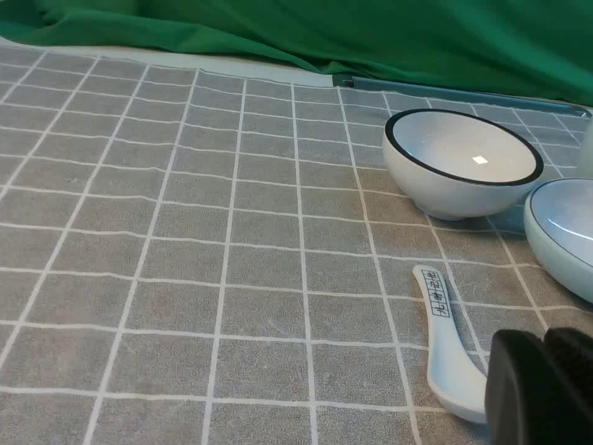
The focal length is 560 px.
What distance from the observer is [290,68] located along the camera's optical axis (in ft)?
1.986

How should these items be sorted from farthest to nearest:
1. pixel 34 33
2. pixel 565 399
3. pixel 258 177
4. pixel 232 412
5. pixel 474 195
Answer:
pixel 34 33 > pixel 258 177 > pixel 474 195 > pixel 232 412 > pixel 565 399

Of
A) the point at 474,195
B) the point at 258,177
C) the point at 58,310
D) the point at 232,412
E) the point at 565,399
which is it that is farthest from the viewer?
the point at 258,177

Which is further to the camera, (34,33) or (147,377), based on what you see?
(34,33)

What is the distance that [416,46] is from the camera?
1.984ft

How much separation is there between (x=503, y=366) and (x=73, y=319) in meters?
0.236

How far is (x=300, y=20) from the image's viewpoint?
580mm

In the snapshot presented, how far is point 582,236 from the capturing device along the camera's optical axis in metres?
0.400

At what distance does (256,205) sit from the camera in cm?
38.8

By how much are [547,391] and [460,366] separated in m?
0.205

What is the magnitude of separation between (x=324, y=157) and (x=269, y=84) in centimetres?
14.8

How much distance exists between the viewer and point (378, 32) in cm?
59.2

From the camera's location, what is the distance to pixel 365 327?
30.7 cm

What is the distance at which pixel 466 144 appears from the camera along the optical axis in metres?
0.431

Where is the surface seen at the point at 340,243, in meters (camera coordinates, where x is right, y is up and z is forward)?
(0.029, -0.014, 0.366)

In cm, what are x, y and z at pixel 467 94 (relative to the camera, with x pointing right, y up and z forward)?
(19.1, 14.2, 61.6)

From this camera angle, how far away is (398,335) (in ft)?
0.998

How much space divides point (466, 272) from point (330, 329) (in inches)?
4.36

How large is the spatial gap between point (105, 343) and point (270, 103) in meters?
0.311

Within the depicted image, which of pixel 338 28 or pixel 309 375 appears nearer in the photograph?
pixel 309 375

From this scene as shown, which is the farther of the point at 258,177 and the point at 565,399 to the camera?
the point at 258,177

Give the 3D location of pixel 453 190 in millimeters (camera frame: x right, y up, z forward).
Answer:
(103, 21, 362)

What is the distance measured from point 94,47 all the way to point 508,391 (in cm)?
57.0
